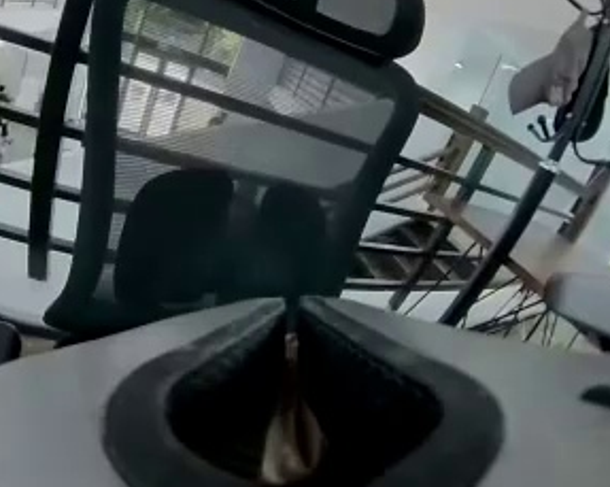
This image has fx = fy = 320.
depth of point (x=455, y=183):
1161 mm.
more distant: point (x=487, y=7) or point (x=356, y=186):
Point (x=487, y=7).
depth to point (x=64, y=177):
706 mm.
